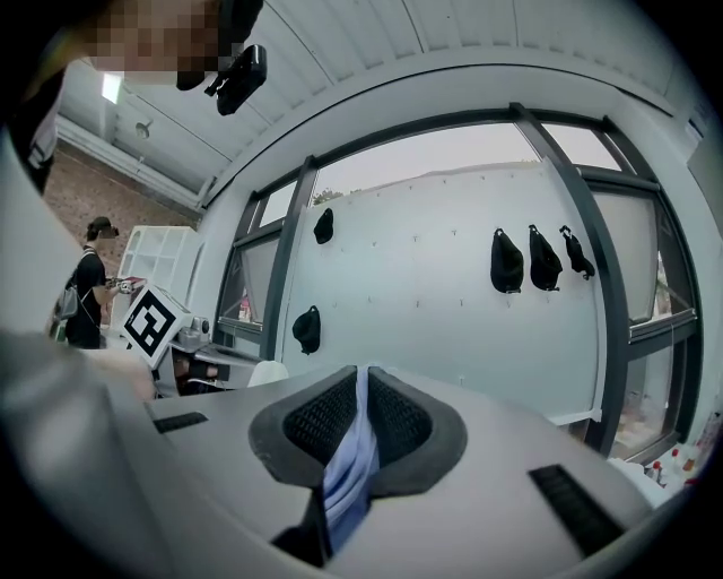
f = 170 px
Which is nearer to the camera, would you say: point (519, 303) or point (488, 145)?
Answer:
Point (519, 303) is closest.
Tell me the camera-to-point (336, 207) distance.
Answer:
About 109.3 cm.
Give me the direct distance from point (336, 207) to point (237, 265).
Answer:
approx 126.2 cm
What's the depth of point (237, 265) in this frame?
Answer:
It's 157.4 cm away.
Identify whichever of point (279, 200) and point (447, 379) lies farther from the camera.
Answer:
It would be point (279, 200).
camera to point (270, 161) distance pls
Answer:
Roughly 138.7 cm from the viewpoint.
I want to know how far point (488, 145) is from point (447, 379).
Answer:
It's about 131.3 cm.
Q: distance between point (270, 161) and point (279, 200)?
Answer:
Straight line: 41.8 cm.
